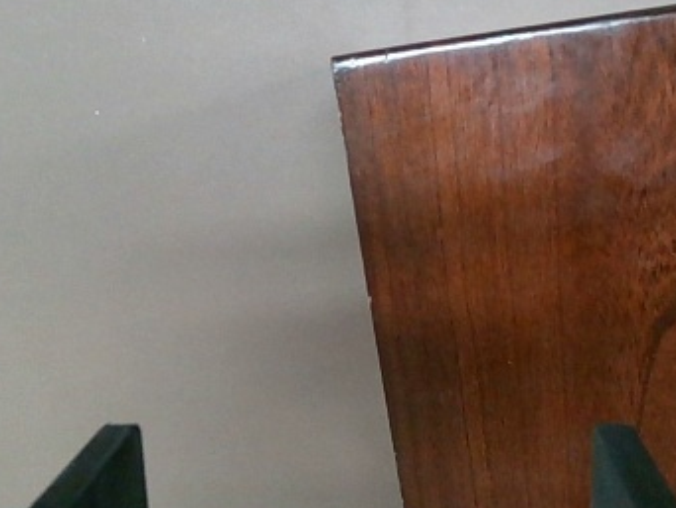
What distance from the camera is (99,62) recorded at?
0.560 meters

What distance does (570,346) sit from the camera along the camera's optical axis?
13.85 inches

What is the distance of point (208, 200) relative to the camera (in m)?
0.577

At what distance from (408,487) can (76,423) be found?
354 mm

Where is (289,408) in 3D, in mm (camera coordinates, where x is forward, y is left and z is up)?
(611, 37, -119)

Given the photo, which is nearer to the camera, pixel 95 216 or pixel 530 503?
pixel 530 503

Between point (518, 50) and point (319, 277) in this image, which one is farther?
point (319, 277)

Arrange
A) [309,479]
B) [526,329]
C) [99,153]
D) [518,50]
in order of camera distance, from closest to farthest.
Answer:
[518,50]
[526,329]
[99,153]
[309,479]

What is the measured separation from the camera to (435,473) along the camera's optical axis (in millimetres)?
372

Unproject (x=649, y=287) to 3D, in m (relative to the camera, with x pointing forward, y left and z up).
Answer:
(0.341, -0.141, -0.015)

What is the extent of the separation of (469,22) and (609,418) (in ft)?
0.967

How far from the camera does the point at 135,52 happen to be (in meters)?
0.555

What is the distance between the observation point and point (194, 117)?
563 millimetres

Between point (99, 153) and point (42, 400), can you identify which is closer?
point (99, 153)

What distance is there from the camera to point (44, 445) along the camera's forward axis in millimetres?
640

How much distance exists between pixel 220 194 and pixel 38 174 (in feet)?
0.457

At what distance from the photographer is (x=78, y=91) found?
0.567m

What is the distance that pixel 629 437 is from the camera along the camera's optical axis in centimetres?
14.1

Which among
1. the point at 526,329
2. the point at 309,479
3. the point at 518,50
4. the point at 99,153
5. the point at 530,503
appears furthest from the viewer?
the point at 309,479

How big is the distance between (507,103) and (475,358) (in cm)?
11.8

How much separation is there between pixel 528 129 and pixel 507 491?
17.4 cm

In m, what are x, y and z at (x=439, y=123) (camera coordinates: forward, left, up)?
(0.331, -0.045, 0.057)

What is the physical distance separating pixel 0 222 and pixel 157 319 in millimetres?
140
